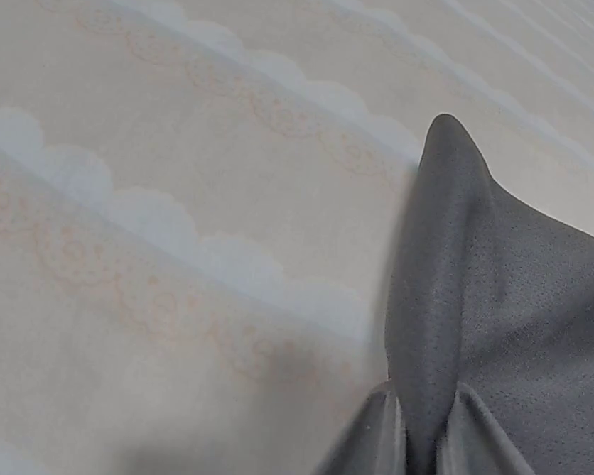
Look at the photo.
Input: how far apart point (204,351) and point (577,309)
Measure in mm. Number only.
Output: 129
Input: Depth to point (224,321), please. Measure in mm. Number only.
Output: 102
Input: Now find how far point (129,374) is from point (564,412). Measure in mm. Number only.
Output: 135
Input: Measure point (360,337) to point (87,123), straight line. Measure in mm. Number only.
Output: 108
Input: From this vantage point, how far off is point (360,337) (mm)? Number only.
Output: 107
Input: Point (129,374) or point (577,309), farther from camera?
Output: point (577,309)
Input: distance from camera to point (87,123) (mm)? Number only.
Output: 115
